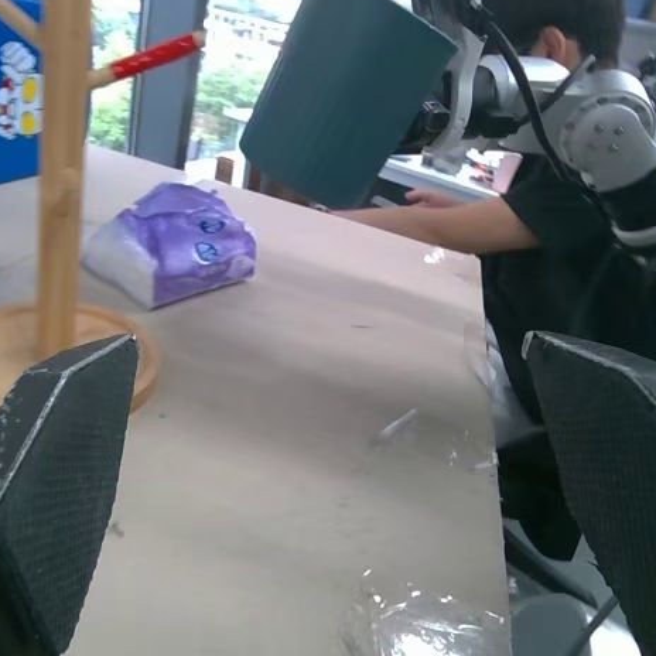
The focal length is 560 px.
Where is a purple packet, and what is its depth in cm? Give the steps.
Location: (171, 241)
Opposite edges: (135, 202), (200, 293)
Span in the image = sqrt((200 - 135)**2 + (293 - 202)**2) = 112 px
Real span ~ 8.5 cm
Distance from the camera = focal length * real span / span in the image = 560 * 8.5 / 112 = 42.5 cm
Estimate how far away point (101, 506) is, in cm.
8.1
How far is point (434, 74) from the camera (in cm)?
28.6
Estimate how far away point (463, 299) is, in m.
0.562
